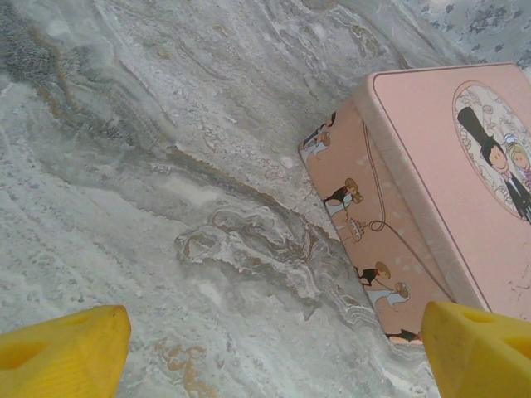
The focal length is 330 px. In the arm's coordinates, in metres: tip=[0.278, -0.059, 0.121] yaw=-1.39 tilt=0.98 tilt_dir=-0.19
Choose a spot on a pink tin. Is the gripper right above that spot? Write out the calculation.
Pink tin: pixel (419, 166)
Spot straight below the gripper: (183, 335)
Gap right in the picture ~ 0.107 m
Gap up in the picture ~ 0.089 m
Picture right, in the arm's axes = (cos(yaw), sin(yaw)) = (cos(-1.39), sin(-1.39)) = (0.180, -0.984)
Picture up, in the arm's axes = (-sin(yaw), cos(yaw)) = (0.984, 0.180)
Move = gap right * picture right + gap up * picture up = 0.107 * (0.180, -0.984) + 0.089 * (0.984, 0.180) = (0.107, -0.089) m
Target = tip + move = (0.278, -0.059) + (0.107, -0.089) = (0.385, -0.148) m
Distance to move = sqrt(0.107**2 + (-0.089)**2) = 0.139 m
Lined up (within 0.02 m)? 0.139 >= 0.02, so no
